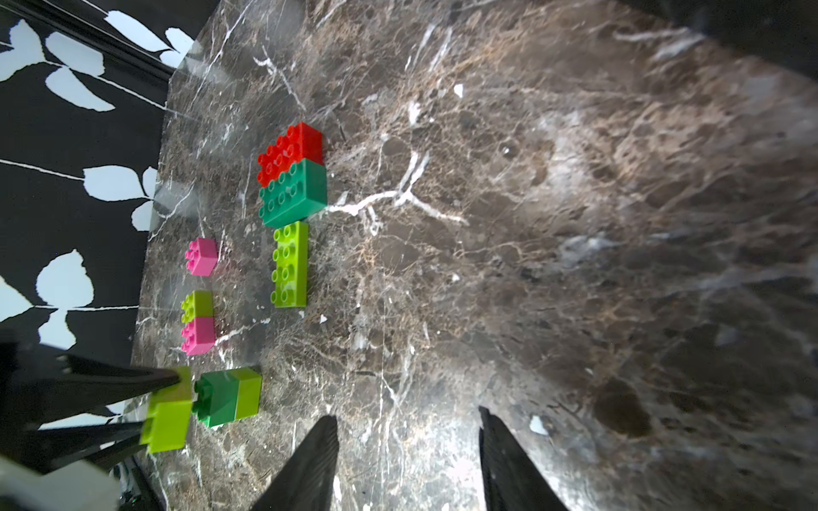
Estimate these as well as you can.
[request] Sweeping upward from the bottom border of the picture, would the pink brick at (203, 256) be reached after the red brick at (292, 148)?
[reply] No
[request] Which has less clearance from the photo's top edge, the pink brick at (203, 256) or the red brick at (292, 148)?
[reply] The red brick
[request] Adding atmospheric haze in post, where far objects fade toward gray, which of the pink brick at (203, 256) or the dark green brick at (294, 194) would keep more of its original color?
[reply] The dark green brick
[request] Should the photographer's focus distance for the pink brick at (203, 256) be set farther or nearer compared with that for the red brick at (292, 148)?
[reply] Farther
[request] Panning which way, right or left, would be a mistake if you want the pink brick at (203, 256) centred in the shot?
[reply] Right
